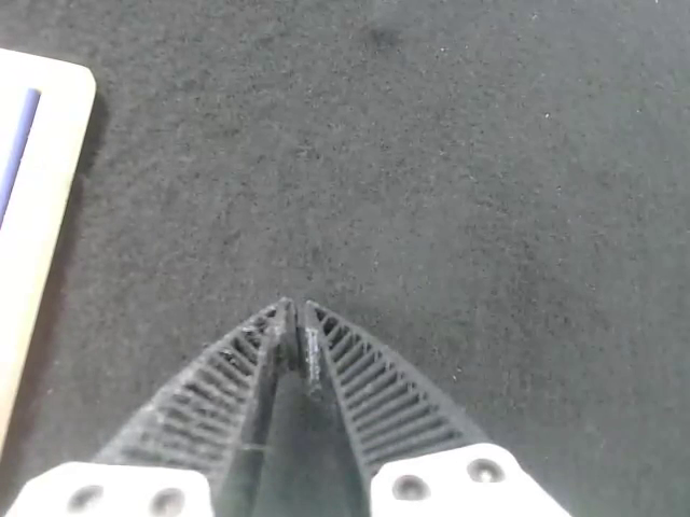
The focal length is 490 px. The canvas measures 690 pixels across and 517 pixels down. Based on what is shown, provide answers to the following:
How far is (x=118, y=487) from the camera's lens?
0.241 ft

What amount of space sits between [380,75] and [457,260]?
7.3 centimetres

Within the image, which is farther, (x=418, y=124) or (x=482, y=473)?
(x=418, y=124)

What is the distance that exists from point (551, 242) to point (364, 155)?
72 mm

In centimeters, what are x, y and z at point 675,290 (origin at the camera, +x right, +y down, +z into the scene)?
(12.2, 1.4, 17.8)

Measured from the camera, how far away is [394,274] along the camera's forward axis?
0.513 feet

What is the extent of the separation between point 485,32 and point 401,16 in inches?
1.38

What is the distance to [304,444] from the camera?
13.6 cm

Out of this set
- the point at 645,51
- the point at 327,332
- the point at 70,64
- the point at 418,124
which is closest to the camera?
the point at 327,332

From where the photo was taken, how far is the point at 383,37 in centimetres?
18.4

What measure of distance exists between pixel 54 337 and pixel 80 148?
5.6cm

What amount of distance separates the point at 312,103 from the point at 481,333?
9.5 centimetres

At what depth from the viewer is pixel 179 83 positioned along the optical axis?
16.0cm

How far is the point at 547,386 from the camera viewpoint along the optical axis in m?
0.157

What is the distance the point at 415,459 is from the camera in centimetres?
8.0

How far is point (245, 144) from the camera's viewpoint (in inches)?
6.25

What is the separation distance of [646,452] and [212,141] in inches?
6.74

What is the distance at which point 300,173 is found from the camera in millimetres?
160

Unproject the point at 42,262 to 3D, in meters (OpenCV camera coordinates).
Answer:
(-0.078, 0.003, 0.130)

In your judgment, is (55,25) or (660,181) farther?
(660,181)

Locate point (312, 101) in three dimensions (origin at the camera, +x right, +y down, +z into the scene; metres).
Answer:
(-0.009, -0.051, 0.169)

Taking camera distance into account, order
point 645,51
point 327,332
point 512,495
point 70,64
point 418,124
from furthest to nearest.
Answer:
point 645,51, point 418,124, point 70,64, point 327,332, point 512,495

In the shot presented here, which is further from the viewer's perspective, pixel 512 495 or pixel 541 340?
pixel 541 340
